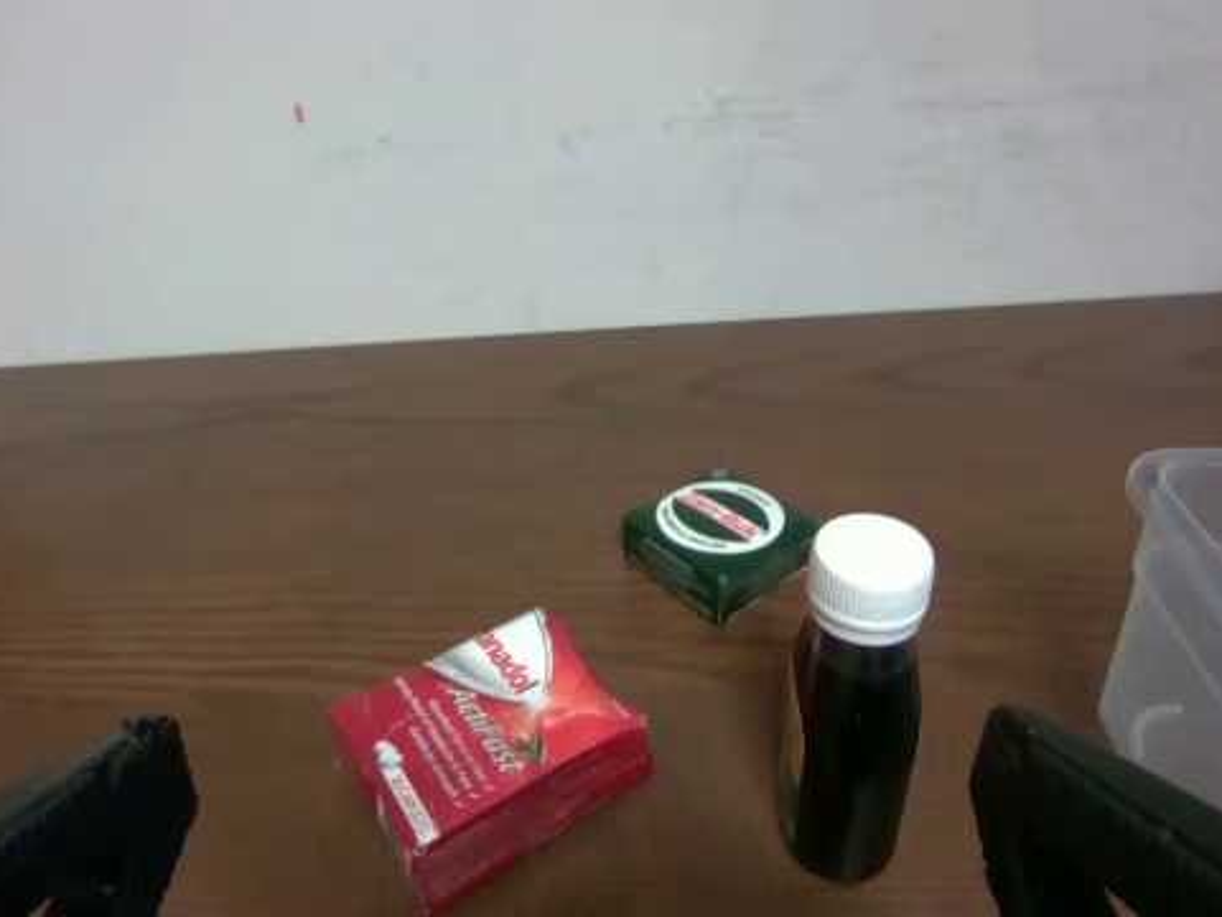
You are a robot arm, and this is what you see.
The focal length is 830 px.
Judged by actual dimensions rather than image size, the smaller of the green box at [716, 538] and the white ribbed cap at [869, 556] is the white ribbed cap.
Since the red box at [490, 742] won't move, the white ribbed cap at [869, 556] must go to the left in the image to meet it.
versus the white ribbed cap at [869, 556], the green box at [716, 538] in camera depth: farther
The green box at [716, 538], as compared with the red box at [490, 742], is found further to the right in the image.
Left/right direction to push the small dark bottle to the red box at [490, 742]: left.
